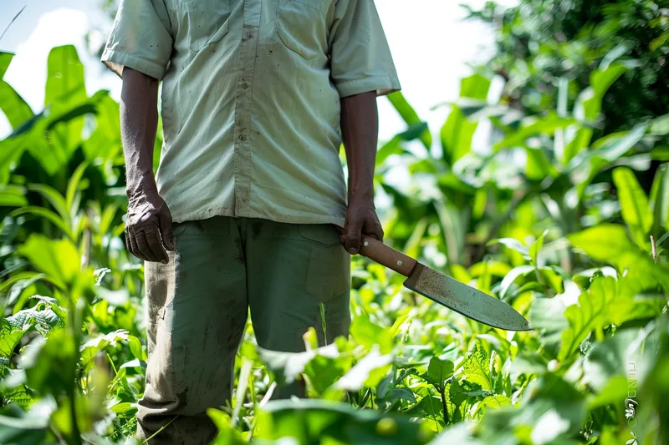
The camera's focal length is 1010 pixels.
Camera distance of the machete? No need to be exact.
2.5 m.
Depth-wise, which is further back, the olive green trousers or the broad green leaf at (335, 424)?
The olive green trousers.
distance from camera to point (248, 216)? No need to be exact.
2.5 m.
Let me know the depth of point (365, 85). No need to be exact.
2.7 m.
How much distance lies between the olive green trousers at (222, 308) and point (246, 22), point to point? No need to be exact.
0.7 m.
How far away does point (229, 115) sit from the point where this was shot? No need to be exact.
2.6 m.
